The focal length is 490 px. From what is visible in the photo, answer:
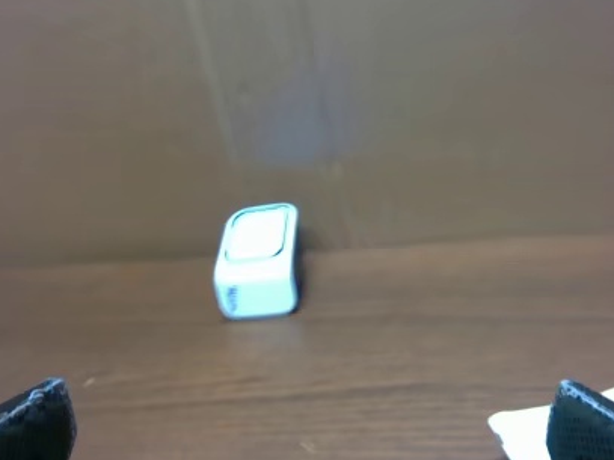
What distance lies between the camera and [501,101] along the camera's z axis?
1.757 ft

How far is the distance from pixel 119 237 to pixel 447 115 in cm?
54.1

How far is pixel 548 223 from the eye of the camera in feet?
1.90

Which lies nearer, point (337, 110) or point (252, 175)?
point (337, 110)

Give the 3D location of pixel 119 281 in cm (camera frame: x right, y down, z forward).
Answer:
(-27.7, 7.6, 72.4)

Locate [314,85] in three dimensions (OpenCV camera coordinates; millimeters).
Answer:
(9, -175, 590)

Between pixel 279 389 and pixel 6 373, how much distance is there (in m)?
0.34

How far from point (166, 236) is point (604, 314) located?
0.59 metres

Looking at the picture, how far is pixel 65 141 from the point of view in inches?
29.18

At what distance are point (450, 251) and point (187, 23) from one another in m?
0.43

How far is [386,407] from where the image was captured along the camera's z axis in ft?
1.31

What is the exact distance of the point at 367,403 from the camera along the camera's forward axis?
1.334 feet

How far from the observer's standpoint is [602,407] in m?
0.08

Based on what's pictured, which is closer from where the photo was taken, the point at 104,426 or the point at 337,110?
the point at 104,426

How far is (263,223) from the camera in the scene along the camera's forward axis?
59.0 centimetres

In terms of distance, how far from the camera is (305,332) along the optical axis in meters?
0.52

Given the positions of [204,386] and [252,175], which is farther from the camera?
[252,175]

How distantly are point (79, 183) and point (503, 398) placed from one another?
2.219 feet

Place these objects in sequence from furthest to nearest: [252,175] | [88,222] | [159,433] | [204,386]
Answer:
1. [88,222]
2. [252,175]
3. [204,386]
4. [159,433]

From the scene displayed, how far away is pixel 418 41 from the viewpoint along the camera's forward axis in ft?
1.75

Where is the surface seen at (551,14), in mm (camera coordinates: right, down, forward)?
(246, -217, 486)

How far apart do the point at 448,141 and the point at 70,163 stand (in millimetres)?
566

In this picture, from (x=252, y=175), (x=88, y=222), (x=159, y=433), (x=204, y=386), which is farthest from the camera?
(x=88, y=222)
